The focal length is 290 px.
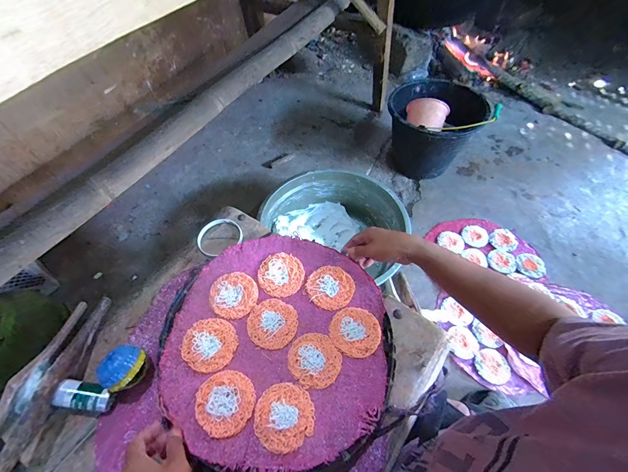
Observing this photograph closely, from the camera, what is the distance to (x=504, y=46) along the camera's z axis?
149.5 cm

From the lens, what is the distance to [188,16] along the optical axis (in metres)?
1.151

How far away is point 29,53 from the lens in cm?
31.9

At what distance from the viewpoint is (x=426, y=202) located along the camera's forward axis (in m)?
1.047

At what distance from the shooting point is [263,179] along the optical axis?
1.163m

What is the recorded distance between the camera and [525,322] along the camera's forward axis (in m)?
0.389

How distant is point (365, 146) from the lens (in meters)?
1.226

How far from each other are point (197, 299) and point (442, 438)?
0.395 meters

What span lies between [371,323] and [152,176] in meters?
1.115

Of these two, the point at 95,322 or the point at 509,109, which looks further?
the point at 509,109

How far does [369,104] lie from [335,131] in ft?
0.846

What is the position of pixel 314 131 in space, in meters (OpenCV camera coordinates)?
(0.001, -0.470, 1.305)

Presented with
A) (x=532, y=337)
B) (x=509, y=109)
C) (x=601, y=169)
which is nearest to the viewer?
(x=532, y=337)

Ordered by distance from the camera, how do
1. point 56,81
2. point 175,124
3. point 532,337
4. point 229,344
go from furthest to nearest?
point 56,81 > point 175,124 > point 229,344 > point 532,337

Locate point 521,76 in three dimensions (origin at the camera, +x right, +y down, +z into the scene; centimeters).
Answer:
(103.4, -79.5, 144.7)

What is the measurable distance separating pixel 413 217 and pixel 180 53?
3.674 feet

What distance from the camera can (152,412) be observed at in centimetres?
43.1

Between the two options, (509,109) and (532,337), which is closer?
(532,337)

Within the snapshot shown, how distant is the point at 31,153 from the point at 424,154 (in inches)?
50.17

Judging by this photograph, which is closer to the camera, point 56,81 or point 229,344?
point 229,344

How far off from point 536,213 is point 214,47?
1451 millimetres

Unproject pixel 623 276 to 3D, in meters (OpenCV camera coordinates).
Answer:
(0.937, 0.123, 0.881)

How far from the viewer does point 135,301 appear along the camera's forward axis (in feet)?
1.774
